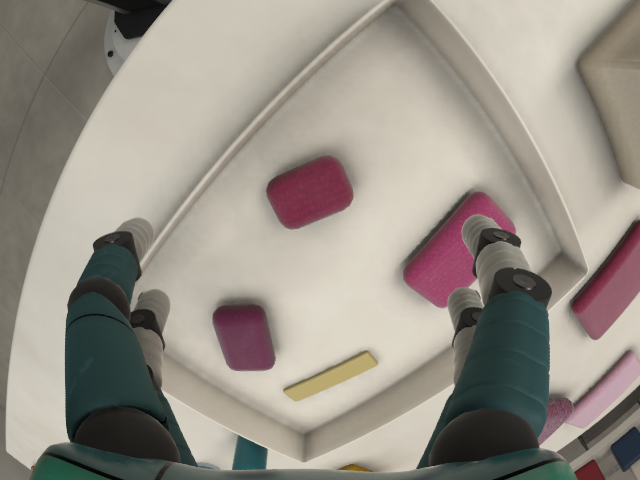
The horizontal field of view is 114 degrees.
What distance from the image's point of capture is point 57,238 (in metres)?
0.303

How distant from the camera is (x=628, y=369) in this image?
16.51 inches

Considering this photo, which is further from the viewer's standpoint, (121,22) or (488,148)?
(121,22)

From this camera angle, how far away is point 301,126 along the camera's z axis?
262 mm

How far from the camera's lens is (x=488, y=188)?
28.7 centimetres

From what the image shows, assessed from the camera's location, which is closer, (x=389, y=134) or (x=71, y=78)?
(x=389, y=134)

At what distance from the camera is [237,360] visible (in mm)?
333

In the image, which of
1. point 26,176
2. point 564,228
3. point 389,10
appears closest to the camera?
point 389,10

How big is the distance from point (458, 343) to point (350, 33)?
0.195 meters

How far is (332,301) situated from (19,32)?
1664 millimetres

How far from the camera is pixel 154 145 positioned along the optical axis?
267 mm

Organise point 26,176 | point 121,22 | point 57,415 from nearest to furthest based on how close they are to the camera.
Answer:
point 57,415, point 121,22, point 26,176

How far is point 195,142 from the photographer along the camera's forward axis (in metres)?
0.268

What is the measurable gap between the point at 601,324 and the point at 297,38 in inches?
21.98

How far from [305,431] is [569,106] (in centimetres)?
56.2

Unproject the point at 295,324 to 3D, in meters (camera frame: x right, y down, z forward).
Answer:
(-0.027, 0.094, 0.350)

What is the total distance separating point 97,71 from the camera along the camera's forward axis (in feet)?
2.850

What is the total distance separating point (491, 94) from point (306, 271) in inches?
9.33

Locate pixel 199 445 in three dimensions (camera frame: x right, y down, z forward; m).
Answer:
(-0.221, 0.377, 0.479)

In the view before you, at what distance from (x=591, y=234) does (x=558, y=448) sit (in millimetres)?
733

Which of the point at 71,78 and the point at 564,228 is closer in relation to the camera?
the point at 564,228

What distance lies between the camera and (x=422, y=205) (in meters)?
0.294

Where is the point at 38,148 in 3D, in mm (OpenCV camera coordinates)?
(-1201, -390, 964)
